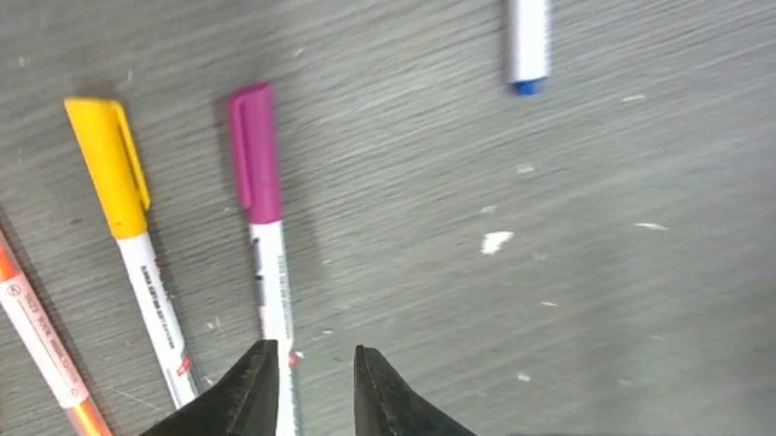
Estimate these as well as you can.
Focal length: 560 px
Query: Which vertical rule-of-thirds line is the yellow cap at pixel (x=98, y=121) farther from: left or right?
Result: Right
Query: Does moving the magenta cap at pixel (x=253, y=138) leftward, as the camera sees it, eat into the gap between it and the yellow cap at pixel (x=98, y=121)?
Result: Yes
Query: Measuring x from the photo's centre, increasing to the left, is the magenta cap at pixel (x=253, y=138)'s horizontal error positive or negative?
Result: Positive
